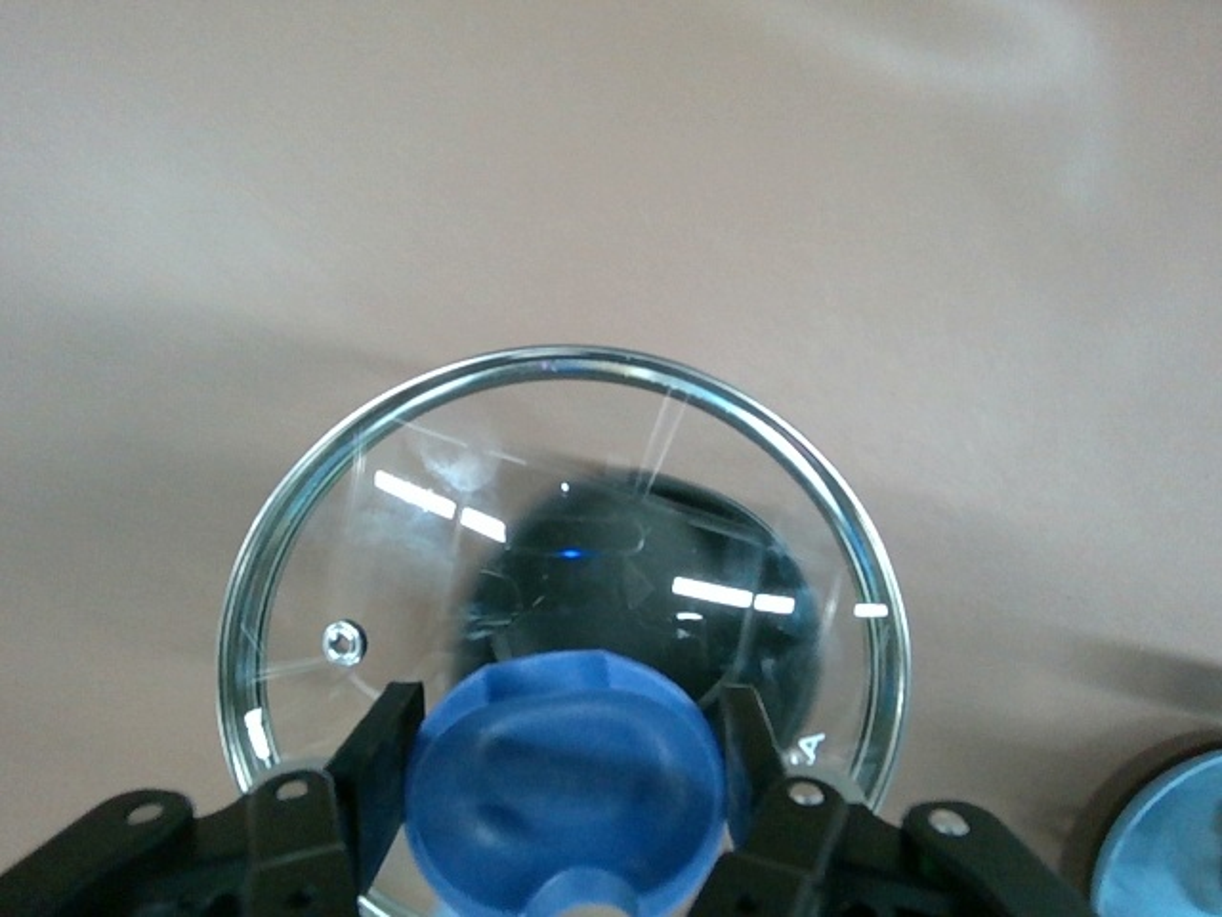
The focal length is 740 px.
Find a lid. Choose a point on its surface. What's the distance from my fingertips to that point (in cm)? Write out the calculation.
Where the fingertips would meet: pixel (570, 746), depth ≈ 16.4 cm
Lid: pixel (527, 501), depth ≈ 24.3 cm
Forward = object depth − fingertip depth = 24.3 − 16.4 = 7.9 cm
Right of the fingertips ≈ -1.9 cm
Down from the fingertips ≈ -5.1 cm
Straight-line distance = √(forward² + right² + down²) = √(7.9² + (-1.9)² + (-5.1)²) = 9.6 cm
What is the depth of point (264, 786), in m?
0.11
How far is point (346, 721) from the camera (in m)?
0.23
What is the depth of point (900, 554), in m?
0.42
